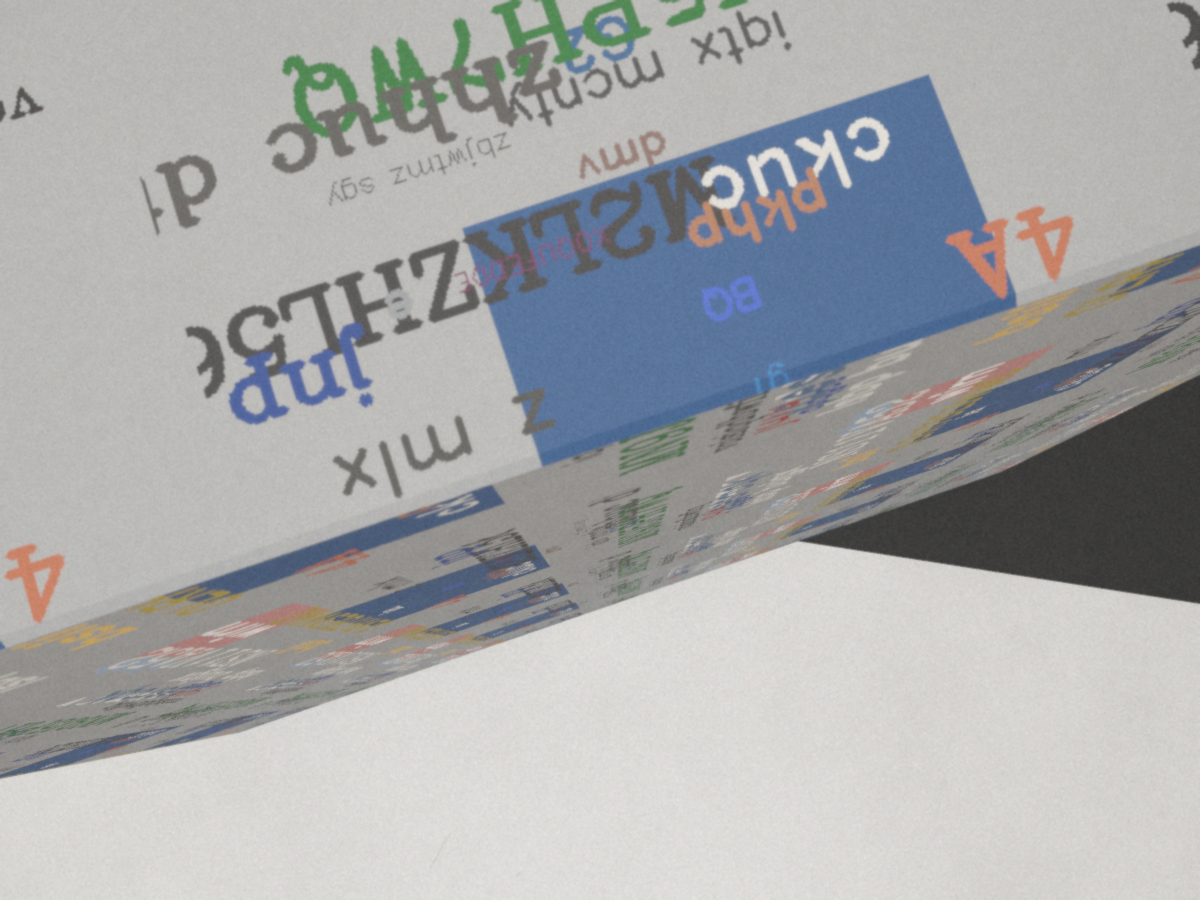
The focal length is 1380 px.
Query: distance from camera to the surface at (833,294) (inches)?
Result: 3.7
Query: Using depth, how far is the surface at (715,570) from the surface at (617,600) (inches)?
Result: 1.3
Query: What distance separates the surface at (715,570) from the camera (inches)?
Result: 14.2
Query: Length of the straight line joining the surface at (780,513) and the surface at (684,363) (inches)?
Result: 5.3
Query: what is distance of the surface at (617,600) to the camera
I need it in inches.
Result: 13.4
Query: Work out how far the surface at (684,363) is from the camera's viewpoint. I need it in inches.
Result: 3.6
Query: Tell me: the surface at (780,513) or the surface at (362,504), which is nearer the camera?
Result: surface at (362,504)
